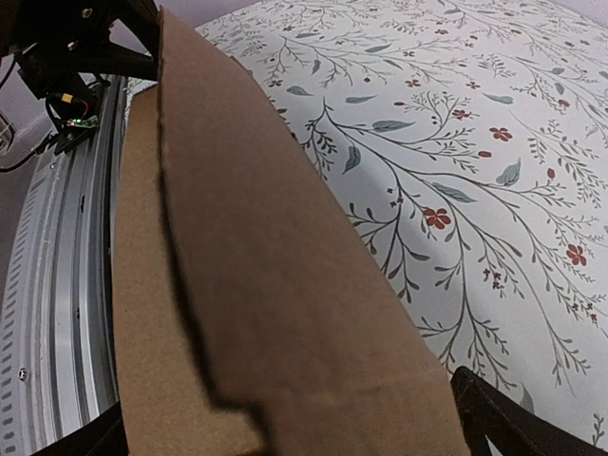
Operator: What depth would a depth sensor at the camera report for pixel column 219, row 45?
Robot: roughly 42.0 centimeters
Operator: Which one is farther, camera-wise: pixel column 564, row 382 or pixel column 448, row 226?
Robot: pixel column 448, row 226
Operator: Depth of pixel column 392, row 180 from the viewer?
Robot: roughly 19.7 centimeters
Operator: What distance separates pixel column 313, row 42 from the camera?
Robot: roughly 34.9 centimeters
Operator: What distance is there between pixel column 313, row 42 and pixel column 292, row 87?
Robot: roughly 11.1 centimeters
Operator: How far off is pixel column 448, row 226 from pixel column 564, row 382?
Robot: roughly 10.5 centimeters
Operator: Distance from camera: which is greater, pixel column 292, row 87 or pixel column 461, row 93?
Robot: pixel column 292, row 87
